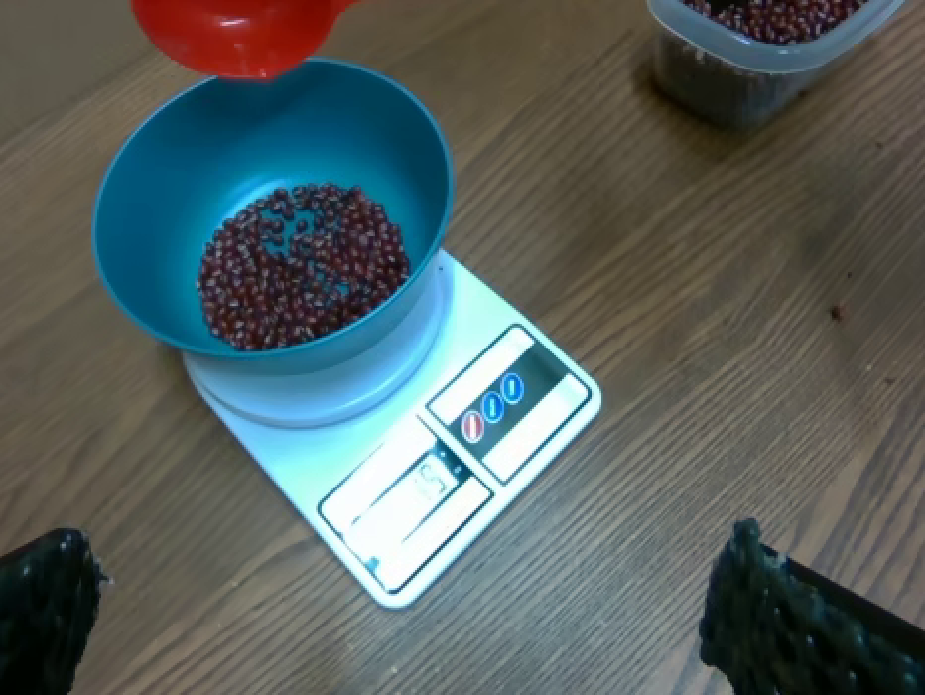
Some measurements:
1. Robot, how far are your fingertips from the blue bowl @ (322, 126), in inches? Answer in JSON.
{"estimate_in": 12.0}
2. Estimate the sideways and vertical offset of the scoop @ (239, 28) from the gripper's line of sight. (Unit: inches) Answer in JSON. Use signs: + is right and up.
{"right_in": -2.3, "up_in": 2.8}
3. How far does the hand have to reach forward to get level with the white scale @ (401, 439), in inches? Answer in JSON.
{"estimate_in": 7.7}
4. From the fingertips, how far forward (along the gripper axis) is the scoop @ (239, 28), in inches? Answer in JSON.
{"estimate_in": 6.7}
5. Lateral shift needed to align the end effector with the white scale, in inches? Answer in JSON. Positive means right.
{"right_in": -0.2}
